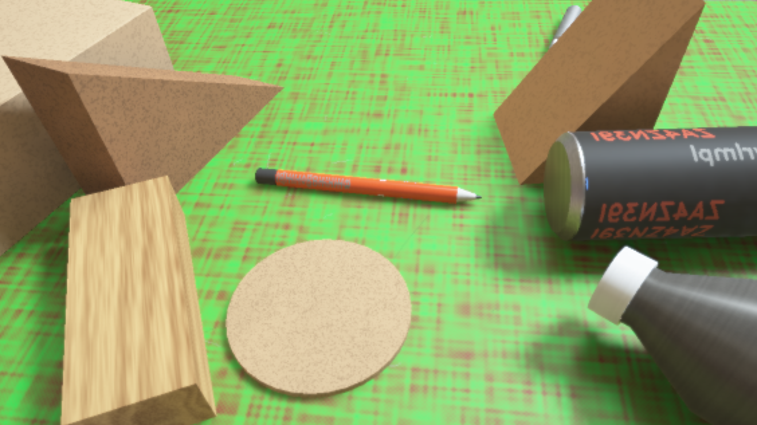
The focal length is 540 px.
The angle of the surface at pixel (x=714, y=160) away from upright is 65 deg.
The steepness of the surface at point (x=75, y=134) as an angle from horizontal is 90 deg.
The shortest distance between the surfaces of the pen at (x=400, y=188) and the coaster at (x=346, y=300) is 1.5 inches.
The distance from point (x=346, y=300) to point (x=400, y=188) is 3.0 inches.
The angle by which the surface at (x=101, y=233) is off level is 0 deg.
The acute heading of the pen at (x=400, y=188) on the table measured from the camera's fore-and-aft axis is 77 deg.
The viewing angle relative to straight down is 45 deg.
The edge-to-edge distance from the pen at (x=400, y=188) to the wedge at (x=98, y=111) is 1.5 inches.
